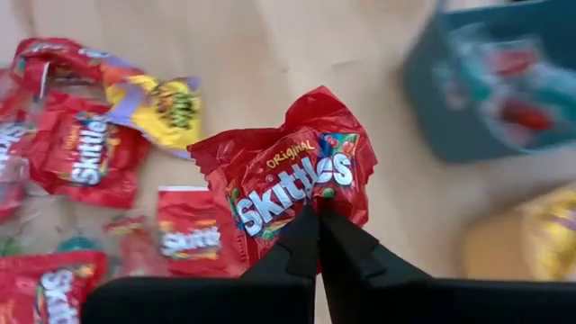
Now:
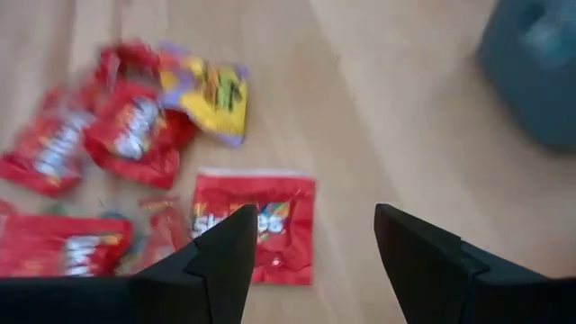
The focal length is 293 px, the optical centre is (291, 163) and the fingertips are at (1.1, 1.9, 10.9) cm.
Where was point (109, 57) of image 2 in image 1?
[32, 61]
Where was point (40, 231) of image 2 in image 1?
[6, 274]
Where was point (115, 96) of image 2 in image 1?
[52, 111]
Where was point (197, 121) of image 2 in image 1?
[153, 139]
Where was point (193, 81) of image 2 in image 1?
[144, 97]
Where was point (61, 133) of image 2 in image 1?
out of view
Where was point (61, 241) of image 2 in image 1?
[32, 281]
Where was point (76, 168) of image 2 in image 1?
[16, 194]
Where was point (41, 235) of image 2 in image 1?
[8, 277]
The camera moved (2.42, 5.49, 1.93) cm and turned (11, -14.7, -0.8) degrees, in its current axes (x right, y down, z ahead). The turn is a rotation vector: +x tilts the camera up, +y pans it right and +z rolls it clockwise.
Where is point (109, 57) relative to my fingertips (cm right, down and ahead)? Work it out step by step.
Match in image 1: (32, 61)
Lens distortion: small
Corrected for the turn = (32, 61) rotated by (-11, 14.7, 0.8) degrees = (151, 129)
Shift in y = 129 - 57 = 72 px
Pixels from centre = 129 - 163 = -34 px
Depth = (focal length · move down - pixels from centre · move ahead) / shift = (293 · 5.49 - (-34) · 1.93) / 72 = (1608.57 - (-65.62)) / 72 = 1674.19 / 72 = 23.3 cm
Right of the camera ≈ -14.7 cm
Down from the camera ≈ -8.6 cm
From the fingertips = (right, down, depth) - fingertips = (-14.7, -8.6, 23.3) - (1.1, 1.9, 10.9) = (-15.8, -10.5, 12.4) cm
Between the fingers? no
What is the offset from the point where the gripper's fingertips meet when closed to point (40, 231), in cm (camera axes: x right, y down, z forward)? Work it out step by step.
Match in image 1: (6, 274)
Lens distortion: small
Corrected for the turn = (6, 274) rotated by (-11, 14.7, 0.8) degrees = (108, 312)
Shift in y = 312 - 231 = 81 px
Pixels from centre = 312 - 163 = 149 px
Depth = (focal length · move down - pixels from centre · move ahead) / shift = (293 · 5.49 - 149 · 1.93) / 81 = (1608.57 - 287.57) / 81 = 1321 / 81 = 16.3 cm
Right of the camera ≈ -14.2 cm
Down from the camera ≈ 3.9 cm
From the fingertips = (right, down, depth) - fingertips = (-14.2, 3.9, 16.3) - (1.1, 1.9, 10.9) = (-15.3, 2.0, 5.4) cm
Between the fingers? no
